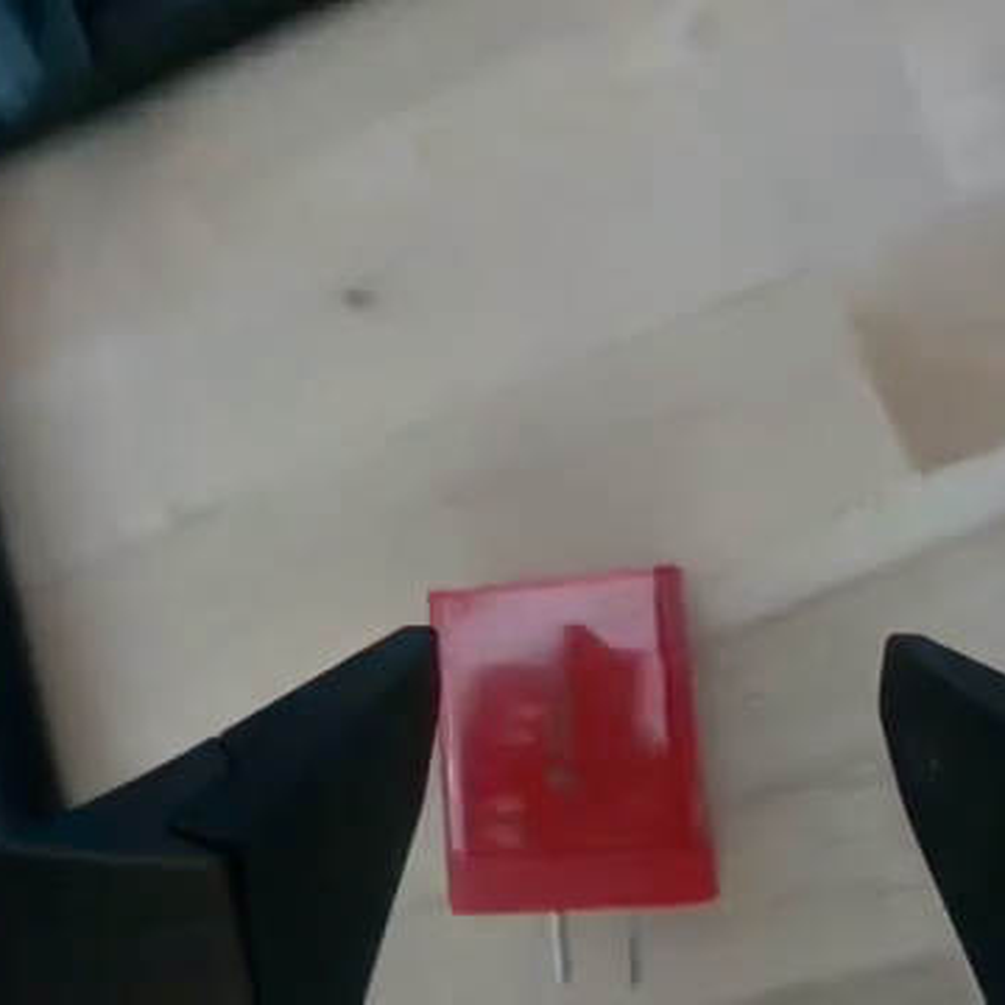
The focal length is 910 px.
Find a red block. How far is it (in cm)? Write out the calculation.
Position in the image: (579, 836)
Opposite edges: (549, 583), (585, 907)
Apparent size = sqrt((585 - 549)**2 + (907 - 583)**2) = 326 px
Real size ~ 5.5 cm
Depth = focal length * real size / apparent size = 910 * 5.5 / 326 = 15.4 cm
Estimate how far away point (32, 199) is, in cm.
21.6
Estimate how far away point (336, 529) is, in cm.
19.3
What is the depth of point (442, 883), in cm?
18.1
